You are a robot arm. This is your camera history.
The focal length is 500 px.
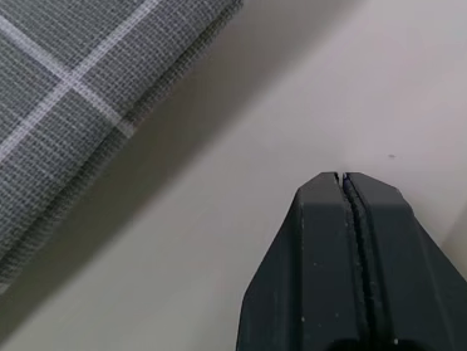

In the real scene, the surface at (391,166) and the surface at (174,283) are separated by 5.1 centimetres, point to point.
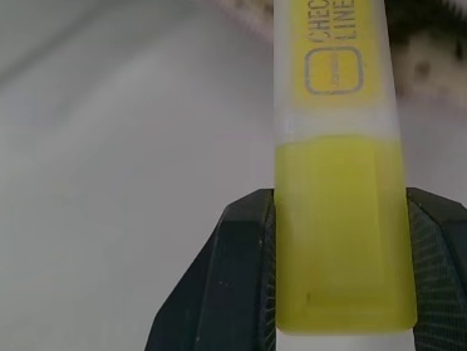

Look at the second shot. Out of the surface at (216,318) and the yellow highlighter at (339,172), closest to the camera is the surface at (216,318).
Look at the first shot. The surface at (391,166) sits 10.4 centimetres from the camera.
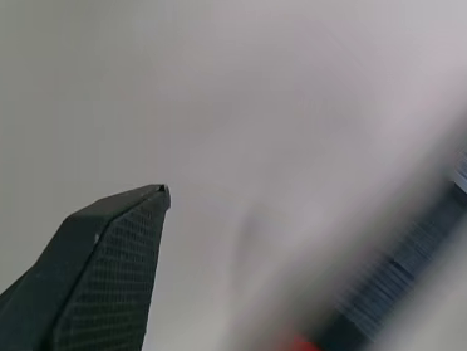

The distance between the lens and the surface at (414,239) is 13.7 centimetres.
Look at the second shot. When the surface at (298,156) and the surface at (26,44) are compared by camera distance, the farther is the surface at (26,44).
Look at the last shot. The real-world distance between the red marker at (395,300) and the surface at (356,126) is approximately 5.1 centimetres.
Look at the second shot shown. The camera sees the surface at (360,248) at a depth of 8.4 centimetres.
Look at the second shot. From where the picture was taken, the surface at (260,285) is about 6.7 centimetres away.
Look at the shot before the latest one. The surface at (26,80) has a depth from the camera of 19.3 centimetres.
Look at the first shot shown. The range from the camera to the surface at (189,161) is 11.0 centimetres.
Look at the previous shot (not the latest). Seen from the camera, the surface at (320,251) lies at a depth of 8.5 centimetres.
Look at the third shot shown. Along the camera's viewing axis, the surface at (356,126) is 14.6 centimetres out.
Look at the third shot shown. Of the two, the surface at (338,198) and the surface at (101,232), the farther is the surface at (338,198).
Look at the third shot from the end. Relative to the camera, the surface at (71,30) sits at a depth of 9.4 centimetres.
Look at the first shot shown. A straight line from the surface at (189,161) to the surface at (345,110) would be 3.7 centimetres long.
